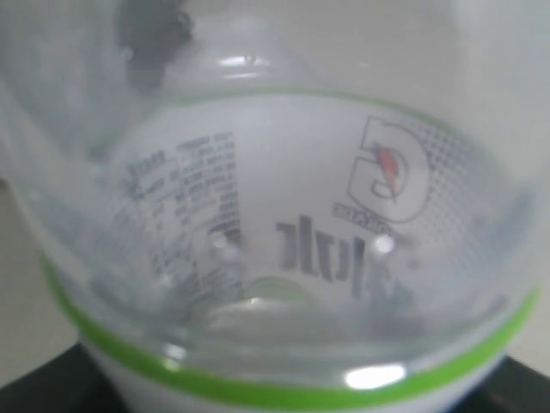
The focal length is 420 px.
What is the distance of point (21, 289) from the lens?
0.210 meters

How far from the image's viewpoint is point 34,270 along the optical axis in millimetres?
218

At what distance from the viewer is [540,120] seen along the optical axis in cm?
34.3

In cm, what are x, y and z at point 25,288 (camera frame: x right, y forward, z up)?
(-12.3, 21.1, -5.0)

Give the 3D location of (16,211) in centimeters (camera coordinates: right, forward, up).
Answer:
(-14.7, 24.5, -1.4)

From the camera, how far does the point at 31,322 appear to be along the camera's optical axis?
0.655 ft

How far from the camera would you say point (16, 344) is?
0.629 feet

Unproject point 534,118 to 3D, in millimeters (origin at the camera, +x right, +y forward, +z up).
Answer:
(210, 344, 55)

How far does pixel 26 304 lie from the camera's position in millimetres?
205

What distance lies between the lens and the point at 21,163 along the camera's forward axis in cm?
26.1

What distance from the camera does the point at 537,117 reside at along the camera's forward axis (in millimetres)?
345

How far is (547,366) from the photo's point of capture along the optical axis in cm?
20.7
